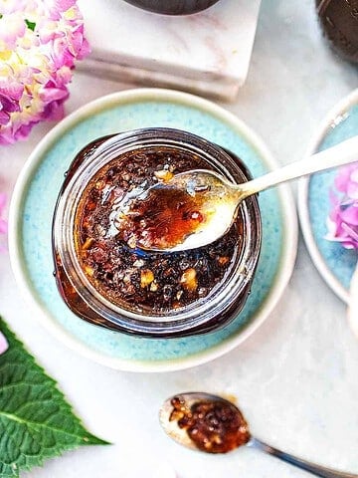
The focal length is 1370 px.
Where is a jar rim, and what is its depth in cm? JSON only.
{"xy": [192, 309], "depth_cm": 54.3}
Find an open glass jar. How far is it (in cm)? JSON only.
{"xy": [132, 269], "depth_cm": 54.3}
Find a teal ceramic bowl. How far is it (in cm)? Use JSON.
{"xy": [43, 206], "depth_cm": 58.2}
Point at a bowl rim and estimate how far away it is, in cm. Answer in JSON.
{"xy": [165, 362], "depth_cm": 58.0}
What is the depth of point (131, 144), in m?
0.550
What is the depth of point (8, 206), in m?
0.600
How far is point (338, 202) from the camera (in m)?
0.585
